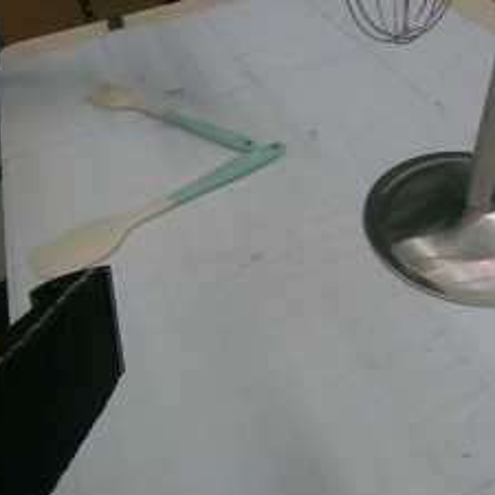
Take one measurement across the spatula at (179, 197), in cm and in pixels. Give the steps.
Physical size ≈ 21.1 cm
Edges: (35, 270), (283, 146)
Apparent size = sqrt((283 - 35)^2 + (270 - 146)^2) = 277 px
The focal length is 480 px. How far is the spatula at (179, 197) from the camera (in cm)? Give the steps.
Distance = focal length * physical size / apparent size = 480 * 21.1 / 277 = 36.6 cm
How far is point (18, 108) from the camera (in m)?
0.474
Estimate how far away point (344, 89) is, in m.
0.457
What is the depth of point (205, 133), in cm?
41.6
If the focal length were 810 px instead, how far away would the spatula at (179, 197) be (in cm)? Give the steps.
Distance = focal length * physical size / apparent size = 810 * 21.1 / 277 = 61.7 cm
